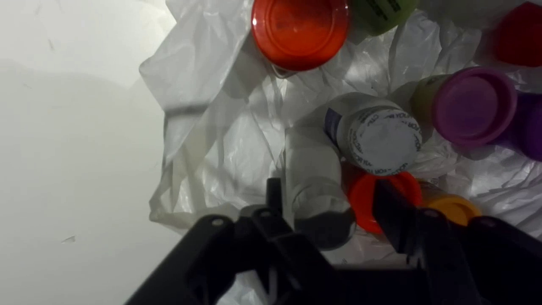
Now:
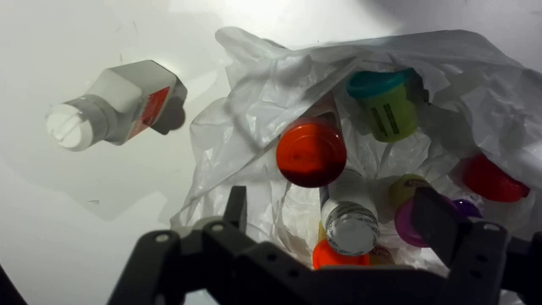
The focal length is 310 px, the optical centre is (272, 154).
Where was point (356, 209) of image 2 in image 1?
[382, 107]
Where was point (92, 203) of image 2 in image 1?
[67, 242]
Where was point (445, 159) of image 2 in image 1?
[463, 39]
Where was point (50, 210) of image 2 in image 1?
[21, 268]
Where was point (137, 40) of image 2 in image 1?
[61, 15]
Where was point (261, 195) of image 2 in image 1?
[259, 151]
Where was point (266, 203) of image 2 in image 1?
[268, 160]
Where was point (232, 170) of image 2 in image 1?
[205, 99]
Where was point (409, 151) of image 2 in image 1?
[418, 46]
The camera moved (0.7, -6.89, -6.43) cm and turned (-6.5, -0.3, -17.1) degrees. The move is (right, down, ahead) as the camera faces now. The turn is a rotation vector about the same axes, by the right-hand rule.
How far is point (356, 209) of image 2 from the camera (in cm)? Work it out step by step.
Match in image 1: (382, 107)
Lens distortion: small
Without the rotation = (382, 107) rotated by (6.5, 0.3, 17.1) degrees = (400, 106)
Shift in y = 106 − 209 = -103 px
Pixels from centre = 106 − 154 = -48 px
Depth = (focal length × move down − pixels from centre × move ahead) / shift = (310 × (-6.89) − (-48) × (-6.43)) / (-103) = (-2135.9 − 308.64) / (-103) = -2444.54 / (-103) = 23.7 cm
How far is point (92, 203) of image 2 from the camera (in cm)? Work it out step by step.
Match in image 1: (67, 242)
Lens distortion: small
Without the rotation = (67, 242) rotated by (6.5, 0.3, 17.1) degrees = (61, 143)
Shift in y = 143 − 203 = -60 px
Pixels from centre = 143 − 154 = -11 px
Depth = (focal length × move down − pixels from centre × move ahead) / shift = (310 × (-6.89) − (-11) × (-6.43)) / (-60) = (-2135.9 − 70.73) / (-60) = -2206.63 / (-60) = 36.8 cm
